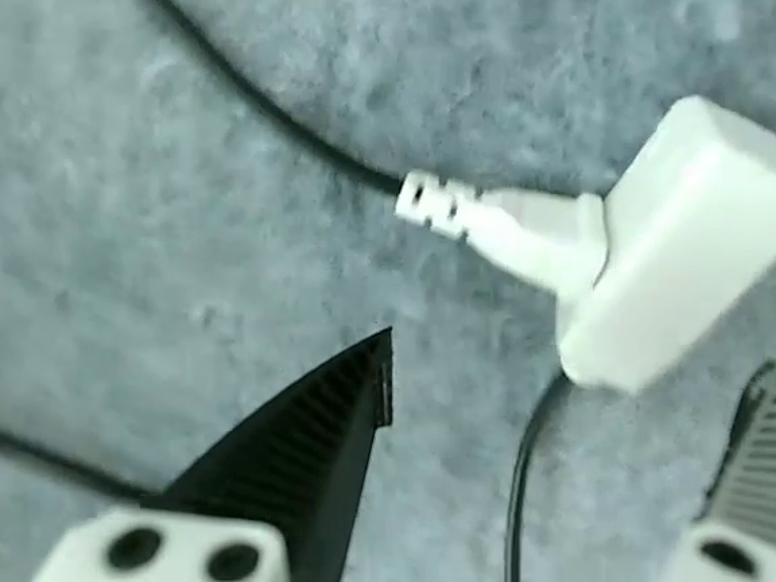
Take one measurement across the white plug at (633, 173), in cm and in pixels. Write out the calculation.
Physical span: about 4.3 cm
Edges: (530, 283), (705, 98)
Apparent span = sqrt((705 - 530)^2 + (283 - 98)^2) = 255 px
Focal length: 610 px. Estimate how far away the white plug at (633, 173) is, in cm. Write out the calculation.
Distance from the camera = focal length * physical span / apparent span = 610 * 4.3 / 255 = 10.3 cm
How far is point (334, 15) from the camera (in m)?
0.108
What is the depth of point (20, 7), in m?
0.107
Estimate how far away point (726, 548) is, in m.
0.072
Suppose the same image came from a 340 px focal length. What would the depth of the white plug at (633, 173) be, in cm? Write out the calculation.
Distance from the camera = focal length * physical span / apparent span = 340 * 4.3 / 255 = 5.7 cm
